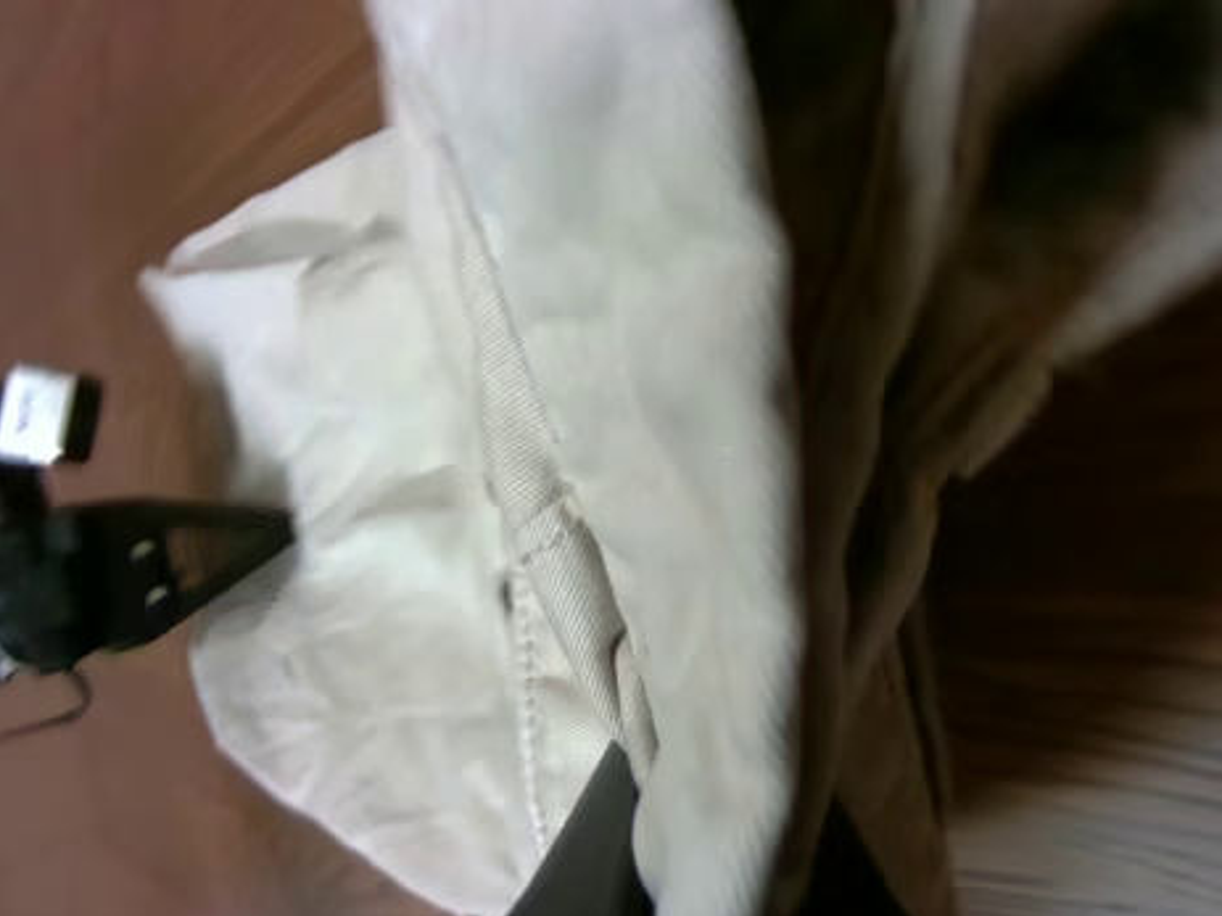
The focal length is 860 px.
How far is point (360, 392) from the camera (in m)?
0.355
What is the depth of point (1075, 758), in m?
0.192
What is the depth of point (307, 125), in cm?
35.8
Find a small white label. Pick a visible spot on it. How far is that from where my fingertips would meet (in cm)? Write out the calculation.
Where the fingertips would meet: at (705, 786), depth ≈ 9.5 cm
Small white label: at (38, 392), depth ≈ 37.0 cm
Ahead = object depth − fingertip depth = 37.0 − 9.5 = 27.5 cm
Right of the fingertips ≈ -29.2 cm
Down from the fingertips ≈ -7.0 cm
Straight-line distance = √(ahead² + right² + down²) = √(27.5² + (-29.2)² + (-7.0)²) = 40.7 cm
